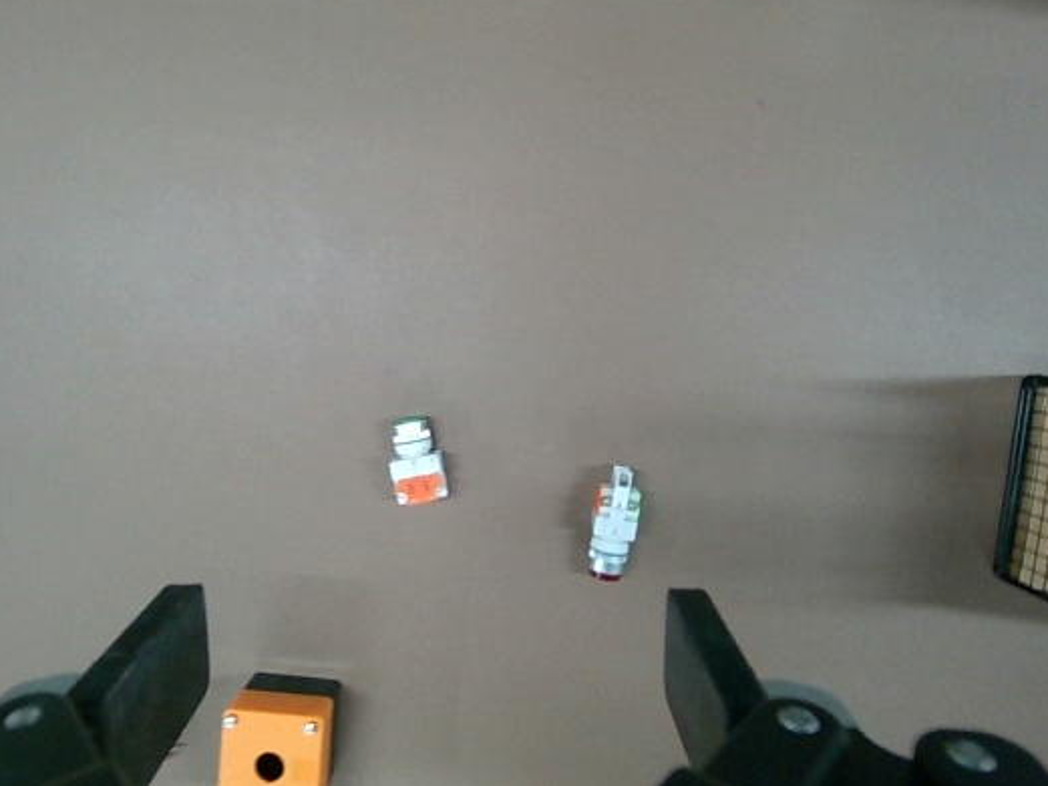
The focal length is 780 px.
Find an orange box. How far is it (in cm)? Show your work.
Pixel: (280, 722)
Opposite edges: (222, 740), (330, 749)
Span in the image = sqrt((330 - 222)^2 + (749 - 740)^2) = 108 px
Actual span: about 7.7 cm
Depth = focal length * actual span / span in the image = 780 * 7.7 / 108 = 55.6 cm
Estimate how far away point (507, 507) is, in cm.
60.6
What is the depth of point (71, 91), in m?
0.614
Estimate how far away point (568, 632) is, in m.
0.605
